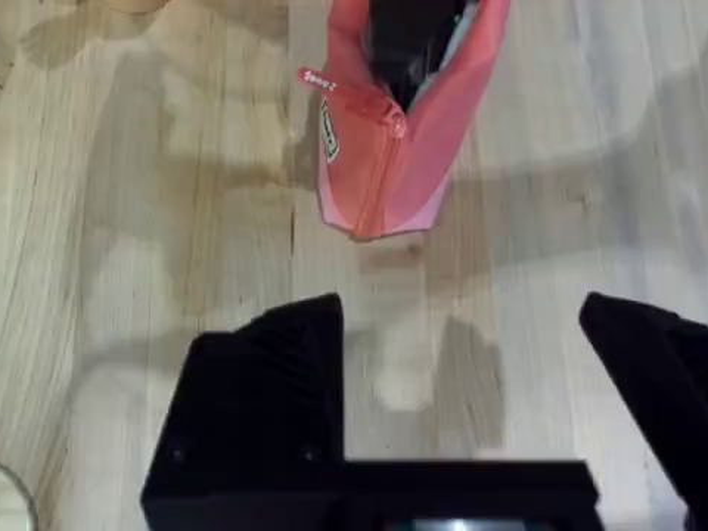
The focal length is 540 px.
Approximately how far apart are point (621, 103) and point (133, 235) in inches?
14.62

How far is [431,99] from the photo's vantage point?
11.85 inches

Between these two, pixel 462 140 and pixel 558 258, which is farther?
pixel 558 258

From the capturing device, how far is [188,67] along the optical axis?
0.38 metres

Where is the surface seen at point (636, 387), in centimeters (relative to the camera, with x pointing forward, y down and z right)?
(14.3, 3.2, 7.4)

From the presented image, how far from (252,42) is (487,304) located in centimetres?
25.4

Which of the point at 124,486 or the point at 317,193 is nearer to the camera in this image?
the point at 124,486

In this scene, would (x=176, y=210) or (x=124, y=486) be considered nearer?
(x=124, y=486)

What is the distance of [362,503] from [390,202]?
23.0 centimetres

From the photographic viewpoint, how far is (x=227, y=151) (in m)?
0.37

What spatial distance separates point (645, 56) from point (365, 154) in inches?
10.84

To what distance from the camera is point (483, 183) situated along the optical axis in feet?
1.28

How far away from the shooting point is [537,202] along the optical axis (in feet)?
1.28

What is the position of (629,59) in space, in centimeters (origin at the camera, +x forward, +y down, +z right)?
(42.7, -16.1, 21.5)

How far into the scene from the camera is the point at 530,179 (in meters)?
0.39

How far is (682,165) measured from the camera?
1.348 feet

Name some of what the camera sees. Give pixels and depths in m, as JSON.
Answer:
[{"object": "bag", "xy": [398, 140], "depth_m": 0.290}]

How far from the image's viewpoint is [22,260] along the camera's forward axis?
0.34m
